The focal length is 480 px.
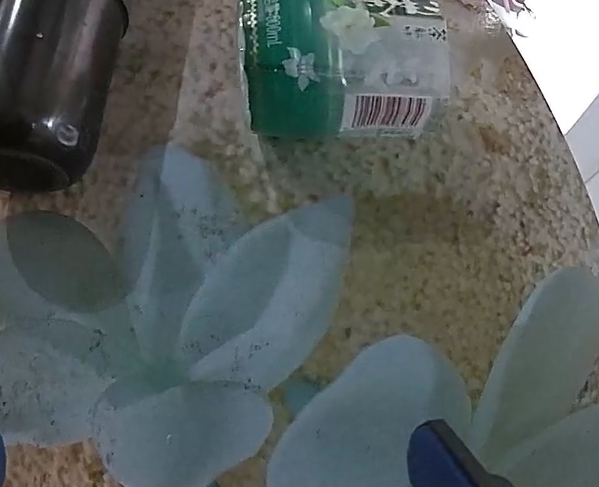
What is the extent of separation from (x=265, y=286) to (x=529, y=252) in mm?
120

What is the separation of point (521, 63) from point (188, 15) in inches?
7.28

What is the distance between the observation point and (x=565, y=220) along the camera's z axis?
206 mm

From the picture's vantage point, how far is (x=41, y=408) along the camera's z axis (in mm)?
174

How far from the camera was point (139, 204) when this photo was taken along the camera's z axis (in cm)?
20.4

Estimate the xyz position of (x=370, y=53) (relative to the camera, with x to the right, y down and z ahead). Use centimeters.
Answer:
(2.7, -6.6, 15.9)

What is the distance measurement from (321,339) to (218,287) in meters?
0.047

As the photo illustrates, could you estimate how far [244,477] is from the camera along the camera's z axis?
169 mm

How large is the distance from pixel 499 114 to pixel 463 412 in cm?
14.2

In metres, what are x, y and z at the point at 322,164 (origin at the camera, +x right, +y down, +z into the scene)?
(0.011, -0.035, 0.211)

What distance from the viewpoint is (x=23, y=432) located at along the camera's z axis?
170 millimetres

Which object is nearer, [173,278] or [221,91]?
[173,278]

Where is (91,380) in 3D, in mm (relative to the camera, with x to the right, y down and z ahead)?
(-85, 56, 179)

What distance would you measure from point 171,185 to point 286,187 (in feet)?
0.166

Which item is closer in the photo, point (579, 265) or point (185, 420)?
point (185, 420)

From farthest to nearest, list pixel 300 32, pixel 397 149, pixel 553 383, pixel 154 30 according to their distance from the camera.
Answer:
pixel 154 30
pixel 397 149
pixel 553 383
pixel 300 32

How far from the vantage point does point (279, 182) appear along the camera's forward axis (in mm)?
208

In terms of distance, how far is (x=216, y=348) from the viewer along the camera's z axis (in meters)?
0.185

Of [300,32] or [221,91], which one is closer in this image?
[300,32]

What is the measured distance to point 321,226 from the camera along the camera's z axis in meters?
0.202

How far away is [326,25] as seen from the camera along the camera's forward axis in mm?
157

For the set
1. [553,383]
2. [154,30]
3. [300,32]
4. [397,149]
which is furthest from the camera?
[154,30]

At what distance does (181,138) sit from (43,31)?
8.0 cm
